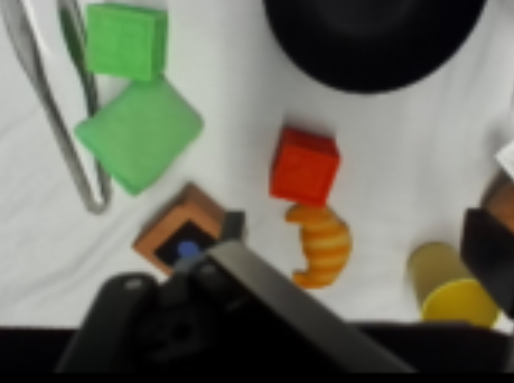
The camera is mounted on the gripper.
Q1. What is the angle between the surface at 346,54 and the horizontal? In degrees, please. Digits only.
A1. 52

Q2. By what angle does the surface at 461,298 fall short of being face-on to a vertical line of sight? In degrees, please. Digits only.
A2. 32

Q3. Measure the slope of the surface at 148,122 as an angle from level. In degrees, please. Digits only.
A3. 39

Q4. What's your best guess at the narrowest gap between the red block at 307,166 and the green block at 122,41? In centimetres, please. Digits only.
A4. 12.6

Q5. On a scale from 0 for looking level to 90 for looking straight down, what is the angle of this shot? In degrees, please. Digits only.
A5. 65

